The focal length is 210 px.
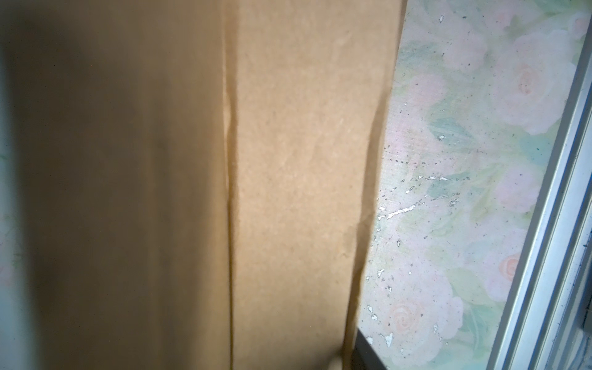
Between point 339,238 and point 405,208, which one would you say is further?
point 405,208

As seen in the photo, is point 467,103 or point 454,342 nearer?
point 467,103

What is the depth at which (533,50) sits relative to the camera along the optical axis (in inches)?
8.48

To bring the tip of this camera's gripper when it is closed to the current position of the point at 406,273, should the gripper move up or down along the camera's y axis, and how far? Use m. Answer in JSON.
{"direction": "down", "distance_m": 0.025}

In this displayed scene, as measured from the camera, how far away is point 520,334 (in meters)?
0.241

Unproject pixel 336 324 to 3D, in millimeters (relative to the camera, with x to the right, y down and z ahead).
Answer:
(16, 37, 66)

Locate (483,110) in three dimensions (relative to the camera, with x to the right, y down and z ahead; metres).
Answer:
(0.208, -0.091, 0.220)

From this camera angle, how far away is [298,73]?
5.4cm

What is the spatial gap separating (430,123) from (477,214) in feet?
0.353

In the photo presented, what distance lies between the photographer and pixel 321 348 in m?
0.067

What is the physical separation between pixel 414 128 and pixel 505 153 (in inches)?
4.02

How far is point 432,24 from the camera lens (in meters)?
0.213

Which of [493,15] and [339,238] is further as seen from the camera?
[493,15]

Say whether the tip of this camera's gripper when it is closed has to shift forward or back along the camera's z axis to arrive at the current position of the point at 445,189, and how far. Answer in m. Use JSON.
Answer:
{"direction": "forward", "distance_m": 0.134}

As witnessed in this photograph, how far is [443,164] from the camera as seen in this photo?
0.739ft

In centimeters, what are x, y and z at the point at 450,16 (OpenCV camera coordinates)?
(16.6, -17.7, 21.2)

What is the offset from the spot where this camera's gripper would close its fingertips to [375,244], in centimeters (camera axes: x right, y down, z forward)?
(10.0, -0.5, 14.0)

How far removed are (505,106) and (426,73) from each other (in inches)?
3.58

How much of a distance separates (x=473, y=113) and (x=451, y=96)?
0.095 feet

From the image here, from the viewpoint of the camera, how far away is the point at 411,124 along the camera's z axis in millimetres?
222

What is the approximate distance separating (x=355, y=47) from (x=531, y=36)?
12.06 inches

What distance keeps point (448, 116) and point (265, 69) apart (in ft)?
0.821

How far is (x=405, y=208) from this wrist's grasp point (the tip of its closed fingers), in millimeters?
194

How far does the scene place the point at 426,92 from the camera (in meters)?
0.219

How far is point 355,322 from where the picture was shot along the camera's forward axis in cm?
6.9
